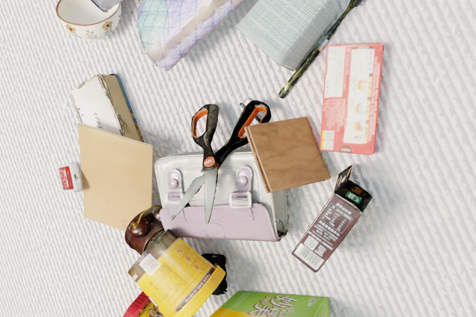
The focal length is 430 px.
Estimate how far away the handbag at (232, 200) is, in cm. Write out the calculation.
Opposite edges: (159, 193), (286, 193)
Actual size parallel to the image plane: about 20.3 cm
Size in pixels = 286 - 159 = 127 px
Depth = focal length * actual size / size in pixels = 430 * 20.3 / 127 = 68.7 cm
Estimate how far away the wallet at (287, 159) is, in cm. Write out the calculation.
Opposite edges: (274, 121), (298, 186)
Actual size parallel to the image plane: about 9.9 cm
Size in pixels = sqrt((298 - 274)^2 + (186 - 121)^2) = 69 px
Depth = focal length * actual size / size in pixels = 430 * 9.9 / 69 = 61.7 cm
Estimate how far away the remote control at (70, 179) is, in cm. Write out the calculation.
Opposite edges: (72, 162), (72, 191)
Actual size parallel to the image plane: about 5.6 cm
Size in pixels = 191 - 162 = 29 px
Depth = focal length * actual size / size in pixels = 430 * 5.6 / 29 = 83.0 cm
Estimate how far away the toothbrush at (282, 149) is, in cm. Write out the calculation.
Opposite edges: (262, 116), (289, 188)
Actual size parallel to the image plane: about 11.9 cm
Size in pixels = sqrt((289 - 262)^2 + (188 - 116)^2) = 77 px
Depth = focal length * actual size / size in pixels = 430 * 11.9 / 77 = 66.5 cm
